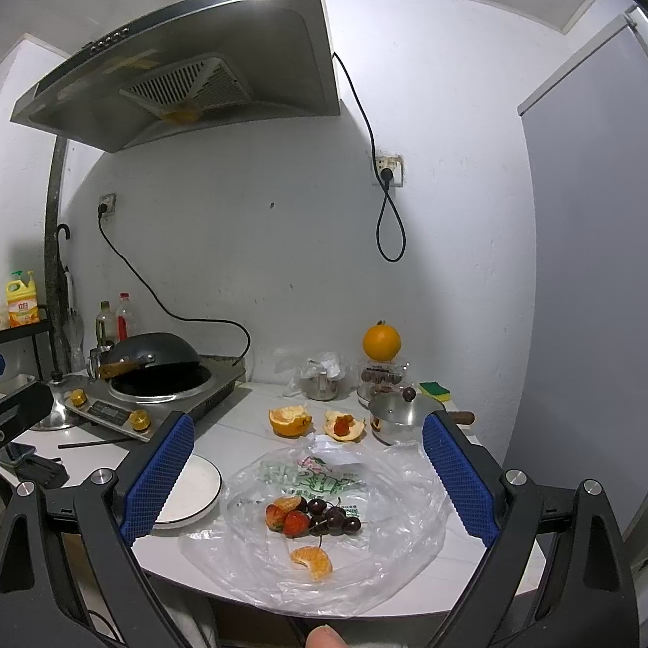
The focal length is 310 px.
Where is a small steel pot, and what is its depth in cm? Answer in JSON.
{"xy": [400, 413], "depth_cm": 58.3}
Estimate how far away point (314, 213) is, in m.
0.834
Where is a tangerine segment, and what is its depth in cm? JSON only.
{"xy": [313, 561], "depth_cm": 28.7}
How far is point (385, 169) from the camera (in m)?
0.770
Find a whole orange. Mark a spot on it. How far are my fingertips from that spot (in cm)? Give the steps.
Where the fingertips would meet: at (310, 410), depth ≈ 12.9 cm
Whole orange: at (381, 341), depth ≈ 71.0 cm
Ahead = object depth - fingertip depth = 71.0 - 12.9 = 58.1 cm
Right of the fingertips ≈ 17.1 cm
Down from the fingertips ≈ 0.2 cm
Distance = sqrt(ahead^2 + right^2 + down^2) = sqrt(58.1^2 + 17.1^2 + 0.2^2) = 60.6 cm
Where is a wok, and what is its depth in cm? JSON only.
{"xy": [153, 364], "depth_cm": 68.1}
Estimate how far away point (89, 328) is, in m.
1.036
